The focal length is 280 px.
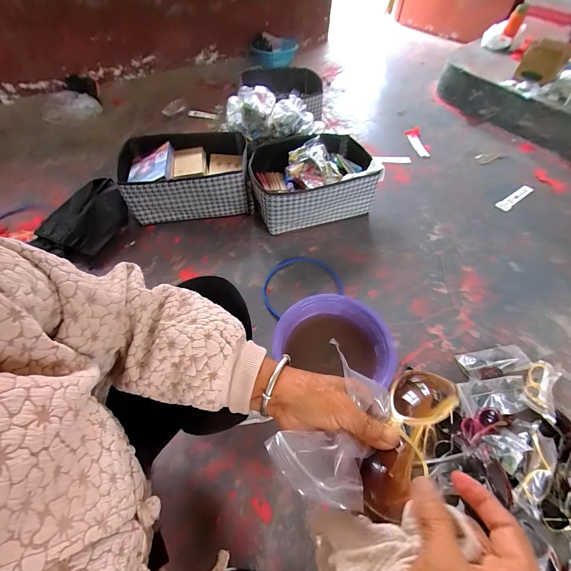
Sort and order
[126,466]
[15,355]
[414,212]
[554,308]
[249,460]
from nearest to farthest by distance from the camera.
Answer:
[15,355] → [126,466] → [249,460] → [554,308] → [414,212]

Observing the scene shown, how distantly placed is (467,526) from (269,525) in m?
0.53

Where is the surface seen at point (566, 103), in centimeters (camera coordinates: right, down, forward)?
(155.9, -100.6, 157.4)

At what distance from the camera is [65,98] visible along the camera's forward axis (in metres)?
1.34

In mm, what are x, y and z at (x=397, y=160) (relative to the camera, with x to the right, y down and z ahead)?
(578, -645, 1465)

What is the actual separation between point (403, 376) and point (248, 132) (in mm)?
1244

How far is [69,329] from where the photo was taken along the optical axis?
21.7cm

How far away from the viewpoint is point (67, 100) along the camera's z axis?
134.4cm

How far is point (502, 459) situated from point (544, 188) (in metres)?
1.34

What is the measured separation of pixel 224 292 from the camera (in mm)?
405

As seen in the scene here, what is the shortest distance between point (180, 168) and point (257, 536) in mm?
1116

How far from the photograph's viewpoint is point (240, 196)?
3.325 ft

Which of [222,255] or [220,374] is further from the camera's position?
[222,255]

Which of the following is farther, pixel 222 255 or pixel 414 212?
pixel 414 212

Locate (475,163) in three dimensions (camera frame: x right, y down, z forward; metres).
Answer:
(0.994, -0.636, 1.485)

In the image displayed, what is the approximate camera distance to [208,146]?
1.14 meters

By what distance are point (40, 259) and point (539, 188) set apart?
1852 millimetres

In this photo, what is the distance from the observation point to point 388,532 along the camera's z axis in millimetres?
202

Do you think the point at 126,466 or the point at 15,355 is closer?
the point at 15,355

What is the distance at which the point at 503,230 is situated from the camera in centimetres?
118.8

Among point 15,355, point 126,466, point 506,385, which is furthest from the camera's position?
point 506,385

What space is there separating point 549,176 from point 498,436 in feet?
4.78

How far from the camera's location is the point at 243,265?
3.231 feet
